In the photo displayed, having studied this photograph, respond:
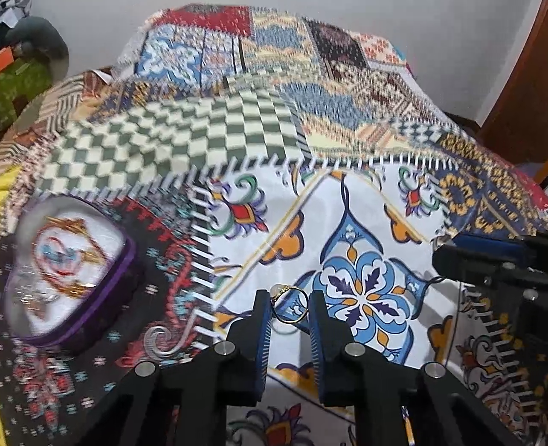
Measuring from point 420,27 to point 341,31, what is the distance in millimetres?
1055

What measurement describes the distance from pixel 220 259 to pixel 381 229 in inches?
4.42

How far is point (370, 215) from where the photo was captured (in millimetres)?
176

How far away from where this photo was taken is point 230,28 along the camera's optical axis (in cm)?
48.6

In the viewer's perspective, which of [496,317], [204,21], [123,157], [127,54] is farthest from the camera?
[204,21]

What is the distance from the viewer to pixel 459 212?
196 millimetres

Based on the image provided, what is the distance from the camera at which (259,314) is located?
0.10 meters

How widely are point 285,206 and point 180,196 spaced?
3.02 inches

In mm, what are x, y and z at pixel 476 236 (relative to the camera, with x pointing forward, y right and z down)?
(125, 123, 7)

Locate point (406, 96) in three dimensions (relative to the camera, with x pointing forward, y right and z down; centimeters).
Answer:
(49.6, 29.7, -29.4)

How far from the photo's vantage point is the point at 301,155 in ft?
0.64

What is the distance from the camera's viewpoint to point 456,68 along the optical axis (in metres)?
1.27

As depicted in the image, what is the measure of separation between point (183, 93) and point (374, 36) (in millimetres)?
609

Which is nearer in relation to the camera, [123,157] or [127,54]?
[123,157]

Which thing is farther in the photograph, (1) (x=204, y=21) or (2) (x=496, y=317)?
(1) (x=204, y=21)

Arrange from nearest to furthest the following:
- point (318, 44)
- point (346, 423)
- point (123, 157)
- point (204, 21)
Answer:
point (346, 423) < point (123, 157) < point (204, 21) < point (318, 44)

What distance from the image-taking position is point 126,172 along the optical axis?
0.19 metres

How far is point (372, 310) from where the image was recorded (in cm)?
15.0

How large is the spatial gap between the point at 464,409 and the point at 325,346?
5.1cm

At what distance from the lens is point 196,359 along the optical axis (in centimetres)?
7.2

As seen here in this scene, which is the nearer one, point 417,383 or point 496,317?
point 417,383

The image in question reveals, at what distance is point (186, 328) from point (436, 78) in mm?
2008

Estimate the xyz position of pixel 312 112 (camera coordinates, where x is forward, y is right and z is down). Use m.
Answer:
(0.243, 0.037, -0.110)
